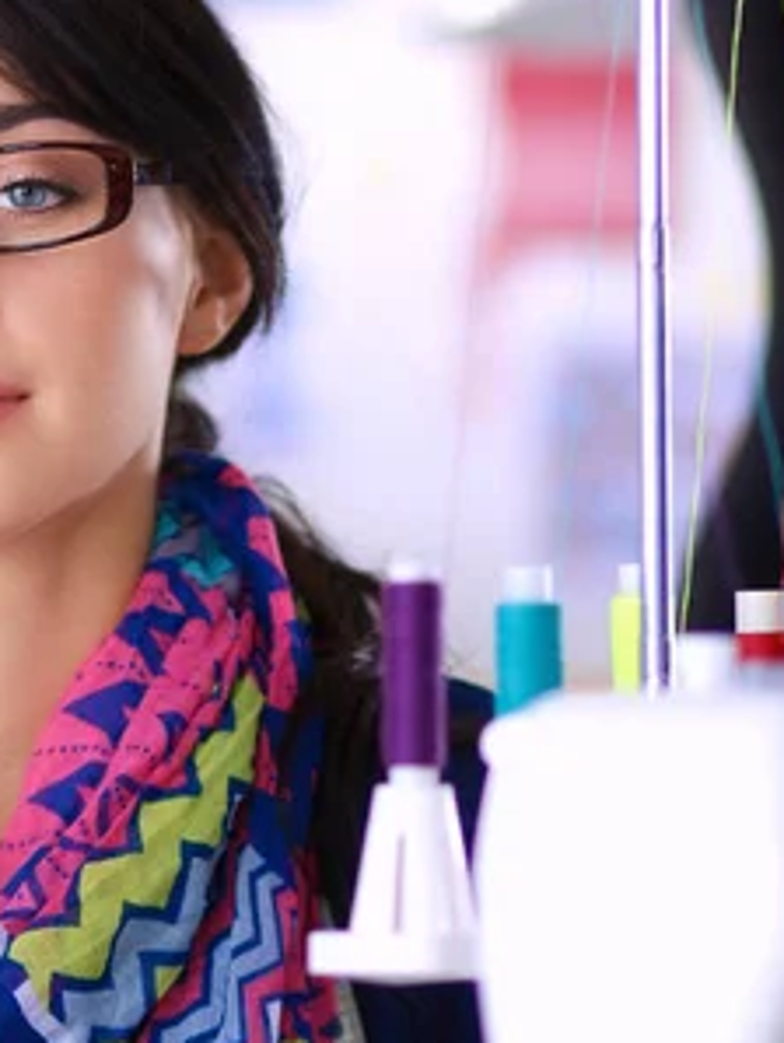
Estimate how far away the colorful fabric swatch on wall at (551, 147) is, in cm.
324.8
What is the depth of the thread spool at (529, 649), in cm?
166.3
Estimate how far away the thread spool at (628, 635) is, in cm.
171.9
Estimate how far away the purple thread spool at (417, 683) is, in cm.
165.2
